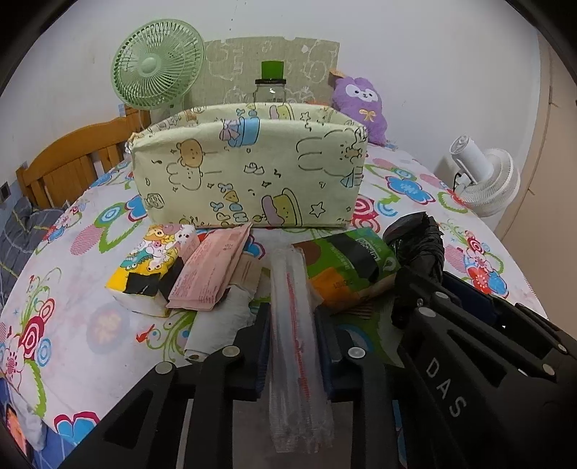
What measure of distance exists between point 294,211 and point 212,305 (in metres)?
0.105

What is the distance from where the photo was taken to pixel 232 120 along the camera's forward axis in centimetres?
13.0

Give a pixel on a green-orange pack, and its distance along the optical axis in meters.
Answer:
(346, 267), 0.135 meters

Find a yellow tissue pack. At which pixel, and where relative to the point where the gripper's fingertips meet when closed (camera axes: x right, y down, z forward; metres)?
[148,267], offset (-0.098, -0.024, -0.001)

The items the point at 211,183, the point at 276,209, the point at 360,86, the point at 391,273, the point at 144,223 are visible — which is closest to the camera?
the point at 391,273

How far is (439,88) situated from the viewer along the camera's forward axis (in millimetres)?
461

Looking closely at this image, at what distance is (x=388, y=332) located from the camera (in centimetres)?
12.9

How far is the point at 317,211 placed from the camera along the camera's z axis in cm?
18.7

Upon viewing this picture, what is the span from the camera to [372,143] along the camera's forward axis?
477mm

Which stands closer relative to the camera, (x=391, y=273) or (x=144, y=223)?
(x=391, y=273)

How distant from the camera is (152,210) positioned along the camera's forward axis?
0.567 ft

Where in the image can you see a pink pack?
(213, 271)

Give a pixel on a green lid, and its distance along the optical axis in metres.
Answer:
[272,70], 0.364 metres

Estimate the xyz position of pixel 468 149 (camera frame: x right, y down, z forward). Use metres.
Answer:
(0.539, -0.310, 0.455)

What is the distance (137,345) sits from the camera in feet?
0.367

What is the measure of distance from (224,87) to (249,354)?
0.660 meters

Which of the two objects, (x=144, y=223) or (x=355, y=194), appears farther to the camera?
(x=144, y=223)

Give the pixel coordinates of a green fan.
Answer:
[155, 65]

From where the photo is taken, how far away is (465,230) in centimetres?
22.4

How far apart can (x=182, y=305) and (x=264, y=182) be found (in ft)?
0.350

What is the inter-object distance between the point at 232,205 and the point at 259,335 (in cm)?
12.2

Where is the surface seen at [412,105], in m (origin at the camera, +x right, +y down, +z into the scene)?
(0.392, -0.474, 0.519)

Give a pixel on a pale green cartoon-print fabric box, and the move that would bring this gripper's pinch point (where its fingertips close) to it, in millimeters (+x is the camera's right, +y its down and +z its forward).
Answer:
(249, 173), offset (-31, -94, 29)
